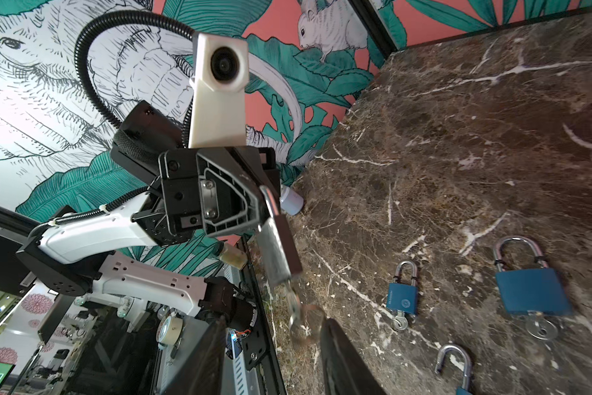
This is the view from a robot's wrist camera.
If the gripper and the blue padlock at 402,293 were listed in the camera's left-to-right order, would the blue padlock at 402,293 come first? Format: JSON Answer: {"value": "no"}
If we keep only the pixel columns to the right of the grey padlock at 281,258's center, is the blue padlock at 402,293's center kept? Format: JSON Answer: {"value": "yes"}
